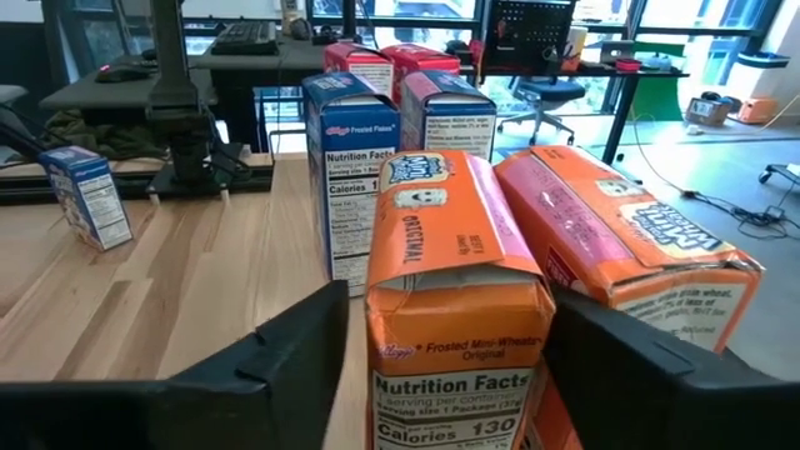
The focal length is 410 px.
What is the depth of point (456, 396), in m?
0.09
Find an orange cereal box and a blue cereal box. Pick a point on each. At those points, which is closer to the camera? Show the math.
Orange cereal box: pixel (618, 248), depth ≈ 9.3 cm
Blue cereal box: pixel (76, 168), depth ≈ 47.7 cm
Depths: 9.3 < 47.7
Closer: orange cereal box
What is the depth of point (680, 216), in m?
0.10
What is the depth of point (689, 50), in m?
4.31
